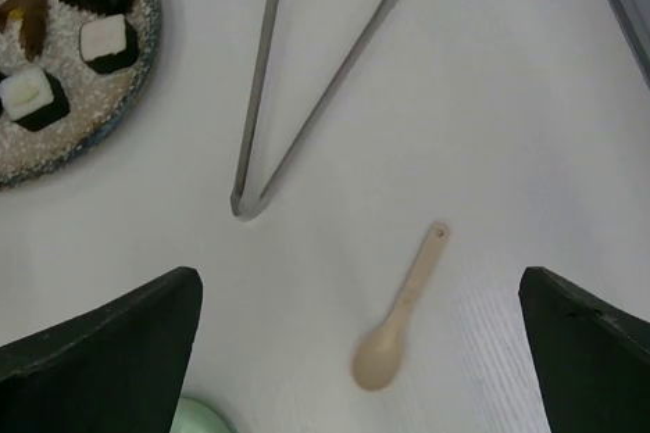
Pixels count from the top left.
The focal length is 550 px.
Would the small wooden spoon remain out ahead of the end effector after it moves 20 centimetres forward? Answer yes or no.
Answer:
No.
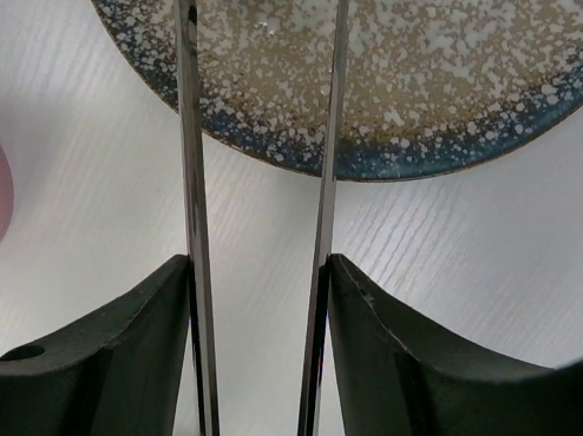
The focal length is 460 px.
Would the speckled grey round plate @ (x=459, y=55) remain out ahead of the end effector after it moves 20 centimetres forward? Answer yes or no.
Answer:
No.
